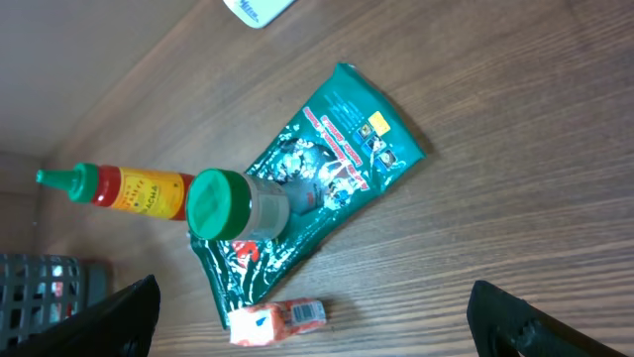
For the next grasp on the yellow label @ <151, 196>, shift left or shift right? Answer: left
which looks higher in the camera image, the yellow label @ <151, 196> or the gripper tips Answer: the yellow label @ <151, 196>
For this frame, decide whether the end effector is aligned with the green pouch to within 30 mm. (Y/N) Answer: N
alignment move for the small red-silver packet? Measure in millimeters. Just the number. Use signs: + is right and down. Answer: -39, +139
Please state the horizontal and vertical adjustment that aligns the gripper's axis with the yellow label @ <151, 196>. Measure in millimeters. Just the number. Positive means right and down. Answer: -183, +96
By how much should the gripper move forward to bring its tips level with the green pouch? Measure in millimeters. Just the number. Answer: 215
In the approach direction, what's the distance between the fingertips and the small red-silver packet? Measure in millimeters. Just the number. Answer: 112
